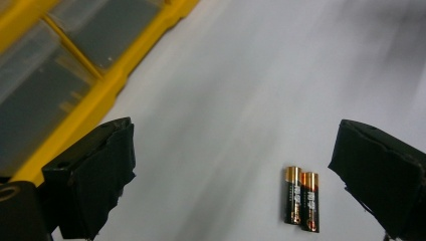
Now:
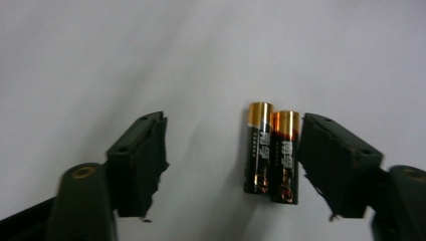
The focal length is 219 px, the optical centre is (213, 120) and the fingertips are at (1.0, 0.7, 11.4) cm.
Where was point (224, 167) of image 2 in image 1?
[271, 206]
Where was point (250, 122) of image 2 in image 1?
[287, 178]
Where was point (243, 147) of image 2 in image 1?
[283, 194]
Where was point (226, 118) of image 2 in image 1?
[271, 175]
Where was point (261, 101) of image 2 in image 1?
[294, 166]
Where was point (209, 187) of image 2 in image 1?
[261, 218]
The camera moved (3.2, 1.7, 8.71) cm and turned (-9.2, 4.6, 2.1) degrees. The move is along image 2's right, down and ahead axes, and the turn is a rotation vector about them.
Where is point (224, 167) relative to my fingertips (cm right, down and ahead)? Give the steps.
Match in image 1: (271, 206)
Lens distortion: small
With the camera's turn undone = (271, 206) rotated by (9.2, -4.6, -2.1) degrees = (253, 165)
Disparity in x = 253 - 224 = 29 px
Pixels from centre = 253 - 213 = 40 px
Depth = (focal length * move right - pixels from centre * move ahead) / disparity = (219 * 3.2 - 40 * 8.71) / 29 = (700.8 - 348.4) / 29 = 352.4 / 29 = 12.2 cm
Right of the camera = (x - centre x) * depth / focal length = (224 - 213) * 12.2 / 219 = 0.6 cm
Down from the camera = (y - centre y) * depth / focal length = (167 - 120) * 12.2 / 219 = 2.6 cm
Offset = (right, down, depth) - fingertips = (0.6, 2.6, 12.2) - (1.0, 0.7, 11.4) = (-0.4, 1.9, 0.8) cm
Would the fingertips close on that exact spot? no
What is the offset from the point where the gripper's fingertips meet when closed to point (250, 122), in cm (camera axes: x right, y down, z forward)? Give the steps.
Match in image 1: (287, 178)
Lens distortion: small, but the parallax is too slight for a reliable depth
Depth by eye: about 12.0 cm
Right of the camera = (x - centre x) * depth / focal length = (250 - 213) * 12.0 / 219 = 2.0 cm
Down from the camera = (y - centre y) * depth / focal length = (122 - 120) * 12.0 / 219 = 0.1 cm
Offset = (right, down, depth) - fingertips = (2.0, 0.1, 12.0) - (1.0, 0.7, 11.4) = (1.0, -0.6, 0.6) cm
Would the fingertips close on that exact spot? maybe
